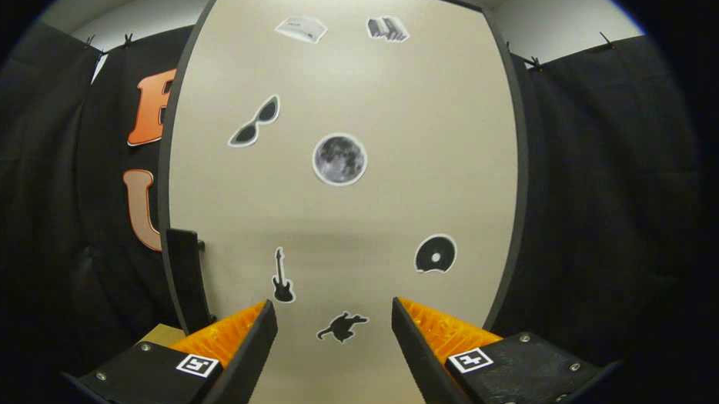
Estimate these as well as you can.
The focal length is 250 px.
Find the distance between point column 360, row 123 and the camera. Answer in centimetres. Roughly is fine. 20 centimetres
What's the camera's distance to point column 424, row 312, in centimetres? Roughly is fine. 12 centimetres
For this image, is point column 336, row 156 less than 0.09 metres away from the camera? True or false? False
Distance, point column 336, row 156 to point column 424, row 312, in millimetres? 151 millimetres
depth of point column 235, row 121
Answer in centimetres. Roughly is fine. 18 centimetres
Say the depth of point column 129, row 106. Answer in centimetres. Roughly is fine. 59 centimetres
